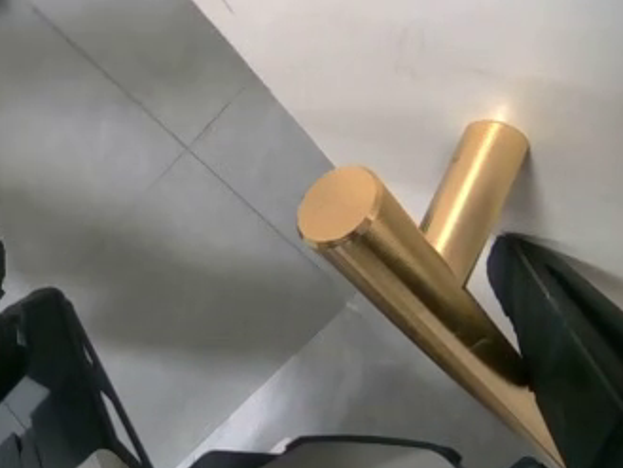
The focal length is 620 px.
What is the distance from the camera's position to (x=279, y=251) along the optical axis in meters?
0.77

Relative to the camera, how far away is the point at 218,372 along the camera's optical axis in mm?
851

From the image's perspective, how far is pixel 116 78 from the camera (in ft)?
1.86

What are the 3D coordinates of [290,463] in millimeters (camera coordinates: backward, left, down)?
(-694, 24, 261)

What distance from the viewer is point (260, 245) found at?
0.75m

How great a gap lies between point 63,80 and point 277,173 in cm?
25.6

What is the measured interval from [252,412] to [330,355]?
6.01 inches

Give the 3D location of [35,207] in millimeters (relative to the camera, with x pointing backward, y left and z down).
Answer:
(-609, 288, -29)

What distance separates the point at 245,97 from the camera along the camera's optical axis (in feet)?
2.11

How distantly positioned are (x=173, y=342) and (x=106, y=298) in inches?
4.77

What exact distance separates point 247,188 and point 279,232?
0.258 feet

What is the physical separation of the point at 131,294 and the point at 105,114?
0.765 feet

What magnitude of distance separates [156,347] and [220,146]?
0.951ft

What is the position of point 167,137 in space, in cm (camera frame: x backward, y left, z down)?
(-62.7, 14.9, -9.9)

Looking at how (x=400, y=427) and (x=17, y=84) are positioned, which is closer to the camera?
(x=17, y=84)

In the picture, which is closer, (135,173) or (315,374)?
(135,173)

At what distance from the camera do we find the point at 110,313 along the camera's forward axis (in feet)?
2.36

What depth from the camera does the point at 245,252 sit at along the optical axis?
2.455 feet

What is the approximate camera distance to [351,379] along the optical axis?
2.869ft

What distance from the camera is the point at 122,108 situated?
588 mm

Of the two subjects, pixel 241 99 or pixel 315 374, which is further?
pixel 315 374
